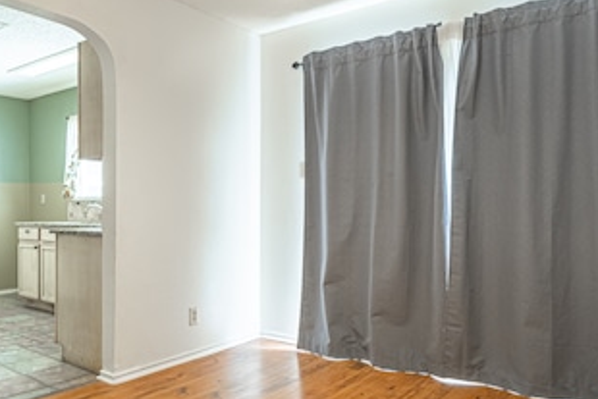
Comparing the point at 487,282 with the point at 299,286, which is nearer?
the point at 487,282

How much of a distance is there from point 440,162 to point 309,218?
3.33 feet

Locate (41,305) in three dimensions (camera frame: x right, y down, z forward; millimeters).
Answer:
(-2732, 1122, 5087)

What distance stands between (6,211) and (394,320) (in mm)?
5187

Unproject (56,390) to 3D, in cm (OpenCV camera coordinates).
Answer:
(-140, 110, 278)

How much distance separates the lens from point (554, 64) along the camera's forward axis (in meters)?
2.87

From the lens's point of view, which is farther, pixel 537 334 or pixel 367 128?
pixel 367 128

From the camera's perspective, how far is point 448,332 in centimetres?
311

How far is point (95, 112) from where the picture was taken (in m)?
3.34

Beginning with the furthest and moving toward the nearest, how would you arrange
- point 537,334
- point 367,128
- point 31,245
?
point 31,245, point 367,128, point 537,334

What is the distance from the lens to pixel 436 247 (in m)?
3.18

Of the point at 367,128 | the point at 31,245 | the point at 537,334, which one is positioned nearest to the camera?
the point at 537,334

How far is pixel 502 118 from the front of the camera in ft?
9.97

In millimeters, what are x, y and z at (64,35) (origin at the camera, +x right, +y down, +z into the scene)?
(-2012, -1397, 4158)

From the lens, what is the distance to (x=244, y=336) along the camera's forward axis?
3937 mm

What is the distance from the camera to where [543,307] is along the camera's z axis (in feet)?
9.37

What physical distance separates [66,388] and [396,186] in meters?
2.35

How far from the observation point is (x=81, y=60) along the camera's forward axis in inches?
135

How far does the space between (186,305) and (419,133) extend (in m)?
1.92

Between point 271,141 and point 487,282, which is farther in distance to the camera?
point 271,141

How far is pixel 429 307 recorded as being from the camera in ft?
10.6

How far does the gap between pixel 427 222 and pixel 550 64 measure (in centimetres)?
110

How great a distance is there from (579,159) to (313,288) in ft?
6.00
